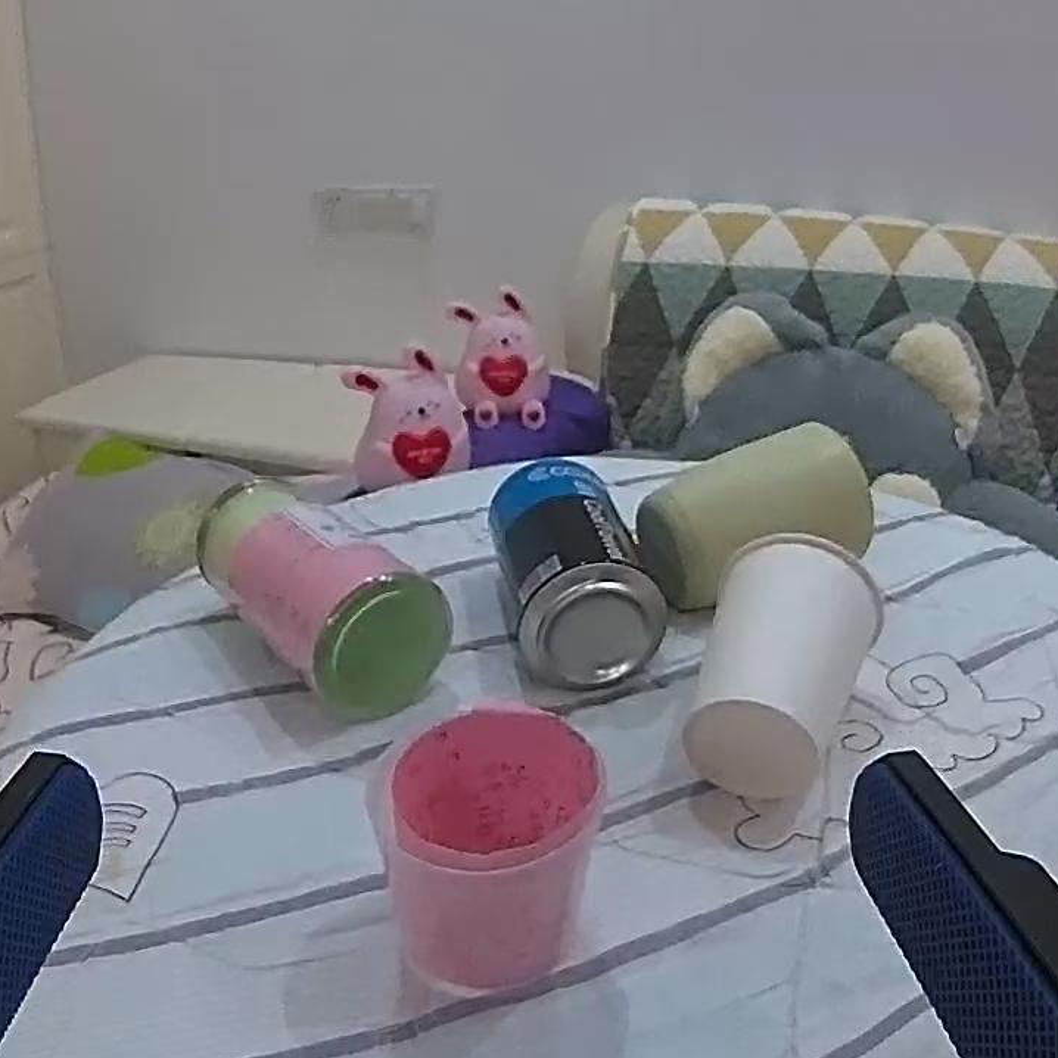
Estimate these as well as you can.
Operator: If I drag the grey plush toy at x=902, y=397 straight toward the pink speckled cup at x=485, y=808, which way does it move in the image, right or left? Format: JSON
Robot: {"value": "left"}
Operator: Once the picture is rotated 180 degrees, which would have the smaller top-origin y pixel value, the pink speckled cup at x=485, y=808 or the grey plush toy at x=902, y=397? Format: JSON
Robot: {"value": "the pink speckled cup"}
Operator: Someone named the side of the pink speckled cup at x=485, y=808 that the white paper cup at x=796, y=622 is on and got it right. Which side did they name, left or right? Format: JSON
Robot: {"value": "right"}
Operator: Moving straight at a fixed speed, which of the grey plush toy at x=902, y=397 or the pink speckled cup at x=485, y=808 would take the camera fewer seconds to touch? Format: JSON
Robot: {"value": "the pink speckled cup"}
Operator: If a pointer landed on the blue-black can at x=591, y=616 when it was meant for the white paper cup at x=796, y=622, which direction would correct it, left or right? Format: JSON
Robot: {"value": "right"}
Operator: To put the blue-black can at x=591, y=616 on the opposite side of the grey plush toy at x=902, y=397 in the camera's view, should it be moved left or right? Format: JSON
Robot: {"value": "right"}
